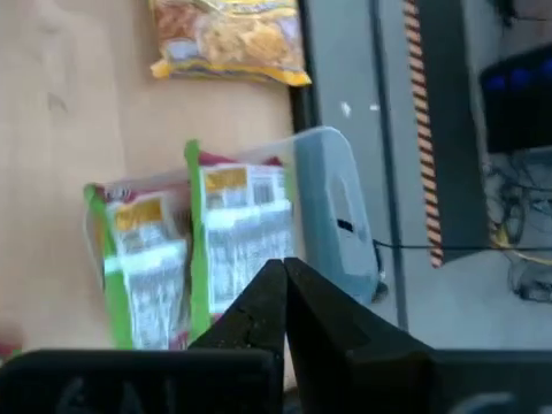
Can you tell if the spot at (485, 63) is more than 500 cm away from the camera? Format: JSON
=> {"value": false}
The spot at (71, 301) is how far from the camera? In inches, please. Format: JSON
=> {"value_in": 9.7}
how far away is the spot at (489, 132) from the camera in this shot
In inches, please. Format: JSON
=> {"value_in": 84.0}
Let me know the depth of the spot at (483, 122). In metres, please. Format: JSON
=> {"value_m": 2.125}
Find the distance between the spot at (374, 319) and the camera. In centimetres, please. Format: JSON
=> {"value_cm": 7.0}
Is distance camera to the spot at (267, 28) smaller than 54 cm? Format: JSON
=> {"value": true}
